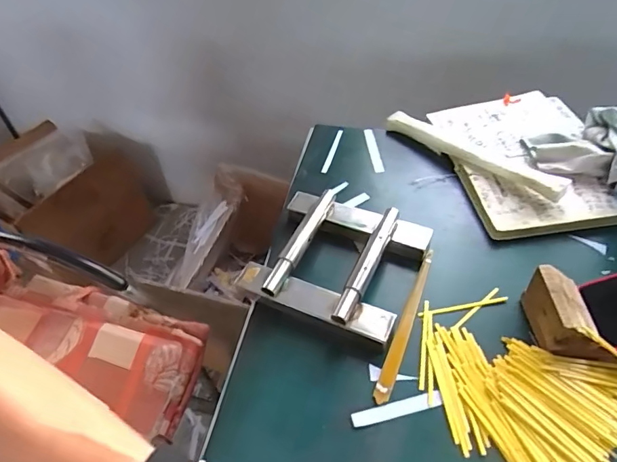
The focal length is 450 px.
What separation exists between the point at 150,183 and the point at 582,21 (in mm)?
1284

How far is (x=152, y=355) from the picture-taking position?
727mm

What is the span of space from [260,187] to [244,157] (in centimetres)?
30.4

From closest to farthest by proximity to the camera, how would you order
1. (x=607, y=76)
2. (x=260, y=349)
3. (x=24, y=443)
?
(x=24, y=443)
(x=260, y=349)
(x=607, y=76)

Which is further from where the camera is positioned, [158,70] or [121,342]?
[158,70]

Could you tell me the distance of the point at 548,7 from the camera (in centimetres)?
104.8

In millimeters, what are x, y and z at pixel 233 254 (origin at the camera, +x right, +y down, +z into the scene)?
(-213, 67, 1289)

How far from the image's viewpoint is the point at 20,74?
1.48 m

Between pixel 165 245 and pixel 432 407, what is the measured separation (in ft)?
4.14

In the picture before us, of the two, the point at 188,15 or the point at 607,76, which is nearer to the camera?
the point at 607,76

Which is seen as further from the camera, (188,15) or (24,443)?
(188,15)

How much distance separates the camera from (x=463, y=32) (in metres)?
1.18

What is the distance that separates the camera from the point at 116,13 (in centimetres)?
144.2

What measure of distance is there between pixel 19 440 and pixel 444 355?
0.40m

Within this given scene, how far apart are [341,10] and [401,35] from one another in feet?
0.58

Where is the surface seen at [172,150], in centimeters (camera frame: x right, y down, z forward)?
(-45.2, -26.7, 150.7)

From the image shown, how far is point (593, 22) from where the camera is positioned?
1046mm

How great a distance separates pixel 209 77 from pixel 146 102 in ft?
0.80

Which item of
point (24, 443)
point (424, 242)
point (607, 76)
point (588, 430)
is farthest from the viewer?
point (607, 76)

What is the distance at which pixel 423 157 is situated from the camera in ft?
2.40

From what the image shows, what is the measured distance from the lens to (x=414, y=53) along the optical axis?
1298 mm

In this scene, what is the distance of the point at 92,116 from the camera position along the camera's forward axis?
1.53 metres

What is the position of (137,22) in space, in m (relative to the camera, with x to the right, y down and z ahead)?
(-0.552, -0.672, 1.459)
